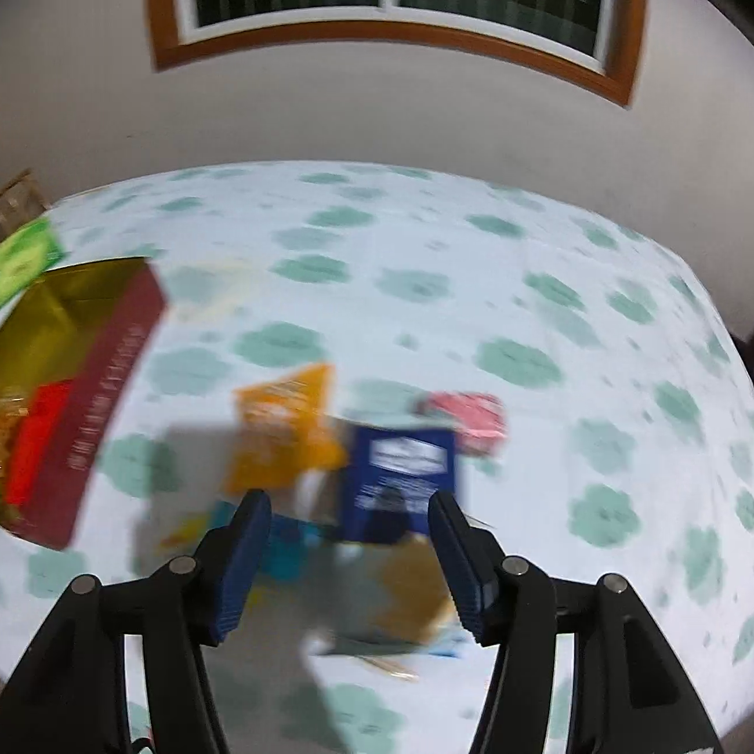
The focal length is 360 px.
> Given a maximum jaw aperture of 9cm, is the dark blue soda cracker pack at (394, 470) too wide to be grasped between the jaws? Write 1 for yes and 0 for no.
0
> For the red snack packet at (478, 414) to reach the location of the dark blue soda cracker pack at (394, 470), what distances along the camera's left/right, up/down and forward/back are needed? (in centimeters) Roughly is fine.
Left by 5cm / down by 2cm / back by 4cm.
